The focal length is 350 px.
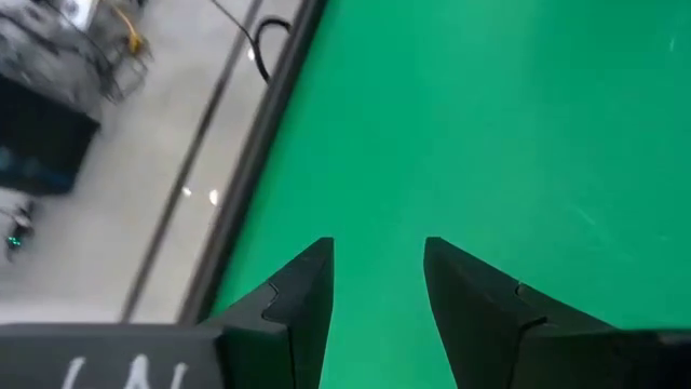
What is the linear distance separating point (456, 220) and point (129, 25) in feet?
9.05

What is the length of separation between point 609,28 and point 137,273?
5.947 feet

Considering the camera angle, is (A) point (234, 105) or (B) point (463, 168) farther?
(A) point (234, 105)

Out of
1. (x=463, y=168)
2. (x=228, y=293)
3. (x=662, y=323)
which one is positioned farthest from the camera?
(x=228, y=293)

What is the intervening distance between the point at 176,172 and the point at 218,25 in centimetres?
88.7

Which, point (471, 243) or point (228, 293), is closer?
point (471, 243)

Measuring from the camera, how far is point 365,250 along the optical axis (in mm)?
279

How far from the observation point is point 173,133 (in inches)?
70.49

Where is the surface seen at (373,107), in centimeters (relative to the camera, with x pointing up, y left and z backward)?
(8.2, -2.3, -31.8)

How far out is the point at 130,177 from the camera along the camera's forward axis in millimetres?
1814

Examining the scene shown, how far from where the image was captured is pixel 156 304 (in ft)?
4.86

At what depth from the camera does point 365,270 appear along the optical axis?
274mm

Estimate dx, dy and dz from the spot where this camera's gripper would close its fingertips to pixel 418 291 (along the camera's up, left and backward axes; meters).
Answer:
(-0.048, -0.041, -0.144)

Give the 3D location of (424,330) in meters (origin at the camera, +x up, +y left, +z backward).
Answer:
(-0.092, -0.054, -0.244)

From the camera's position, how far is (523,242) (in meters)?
0.24

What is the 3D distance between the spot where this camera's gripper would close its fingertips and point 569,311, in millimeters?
56

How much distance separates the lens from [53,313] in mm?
1723

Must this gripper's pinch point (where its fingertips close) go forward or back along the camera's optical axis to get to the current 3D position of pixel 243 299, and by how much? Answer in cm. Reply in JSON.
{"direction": "back", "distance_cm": 4.3}

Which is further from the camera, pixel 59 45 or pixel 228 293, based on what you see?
pixel 59 45

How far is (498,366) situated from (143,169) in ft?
6.74

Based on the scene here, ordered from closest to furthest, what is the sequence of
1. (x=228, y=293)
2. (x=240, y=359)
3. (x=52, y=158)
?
(x=240, y=359), (x=228, y=293), (x=52, y=158)

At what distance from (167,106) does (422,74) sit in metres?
1.93

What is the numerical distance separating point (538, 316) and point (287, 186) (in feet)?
0.92

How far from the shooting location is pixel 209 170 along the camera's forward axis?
1.60 metres

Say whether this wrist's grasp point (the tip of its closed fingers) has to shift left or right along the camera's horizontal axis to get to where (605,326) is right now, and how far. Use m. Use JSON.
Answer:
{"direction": "right", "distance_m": 0.034}

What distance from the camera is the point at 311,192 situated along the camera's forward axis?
31.4cm

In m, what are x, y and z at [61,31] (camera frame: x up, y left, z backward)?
(1.168, 2.017, -2.434)
